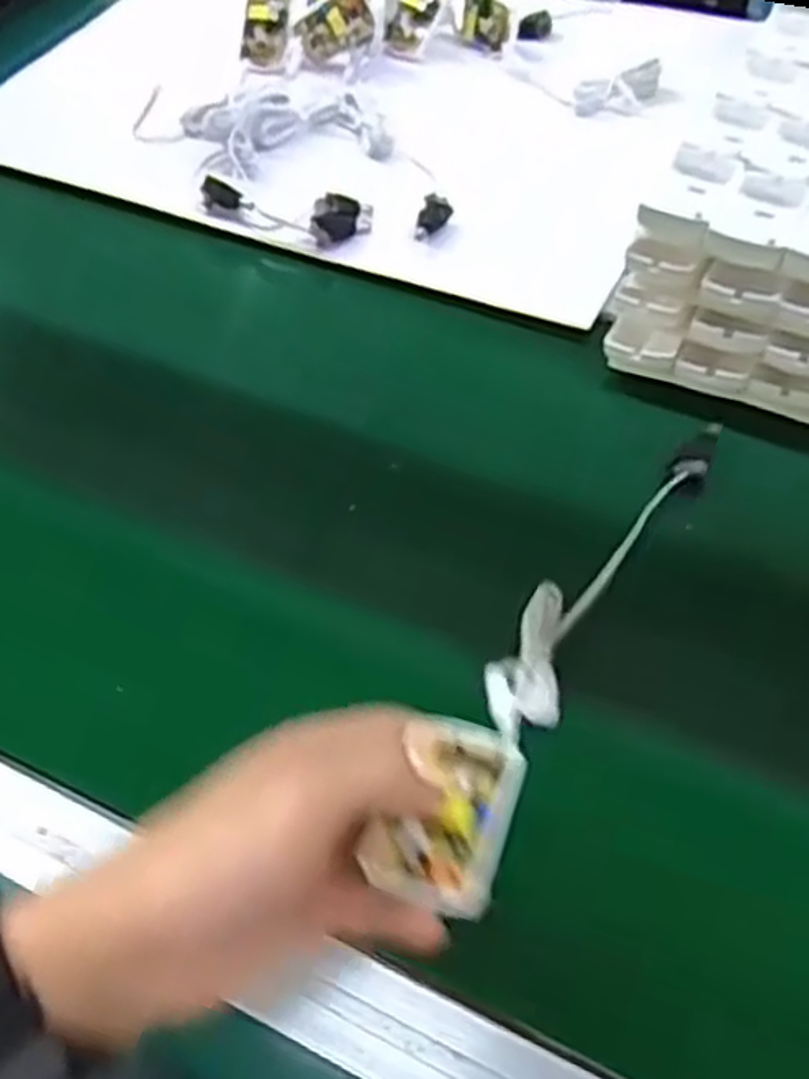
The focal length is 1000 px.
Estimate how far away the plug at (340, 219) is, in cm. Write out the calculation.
Opposite edges: (310, 218), (372, 218)
Physical size ≈ 4.1 cm
Apparent size = 372 - 310 = 62 px
Depth = focal length × physical size / apparent size = 1000 × 4.1 / 62 = 66.1 cm
